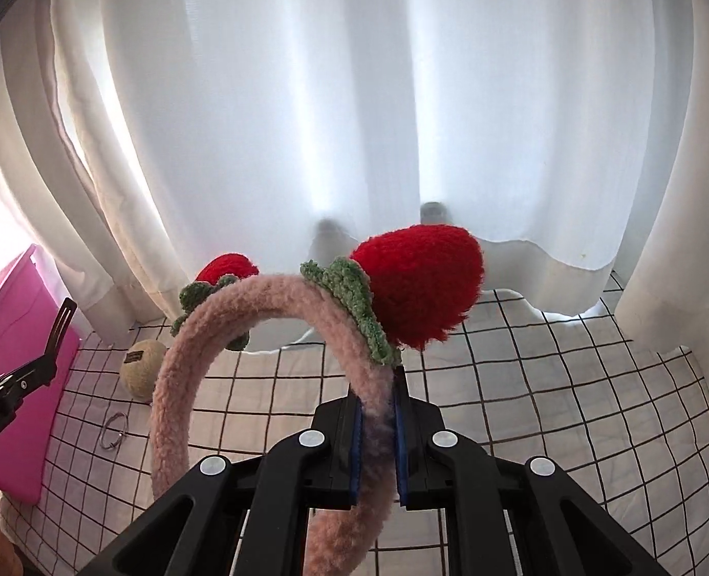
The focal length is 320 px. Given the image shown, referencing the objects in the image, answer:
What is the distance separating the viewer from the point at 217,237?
0.736ft

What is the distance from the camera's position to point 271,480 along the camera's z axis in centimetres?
6.1

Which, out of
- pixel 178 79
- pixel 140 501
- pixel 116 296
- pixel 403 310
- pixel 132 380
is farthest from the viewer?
pixel 116 296

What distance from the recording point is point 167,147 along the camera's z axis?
6.85 inches

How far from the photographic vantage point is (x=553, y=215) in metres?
0.237

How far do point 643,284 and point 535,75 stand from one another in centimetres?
22.6

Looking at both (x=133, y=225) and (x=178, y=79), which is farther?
(x=133, y=225)

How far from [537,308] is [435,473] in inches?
11.41

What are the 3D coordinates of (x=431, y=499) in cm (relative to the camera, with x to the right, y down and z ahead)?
(1.8, 5.1, 6.2)

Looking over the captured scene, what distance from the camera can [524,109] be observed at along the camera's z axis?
19.0 cm

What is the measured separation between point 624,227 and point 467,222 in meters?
0.157

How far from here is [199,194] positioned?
20.1 centimetres

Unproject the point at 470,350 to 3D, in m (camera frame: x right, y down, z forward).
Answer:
(0.112, 0.060, 0.287)

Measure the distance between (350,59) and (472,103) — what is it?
0.100 metres

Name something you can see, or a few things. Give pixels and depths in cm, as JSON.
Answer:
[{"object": "fuzzy headband", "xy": [252, 308], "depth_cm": 11.3}]

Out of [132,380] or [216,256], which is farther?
[132,380]

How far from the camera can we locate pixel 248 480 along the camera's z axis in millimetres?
66

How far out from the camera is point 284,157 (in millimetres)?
243
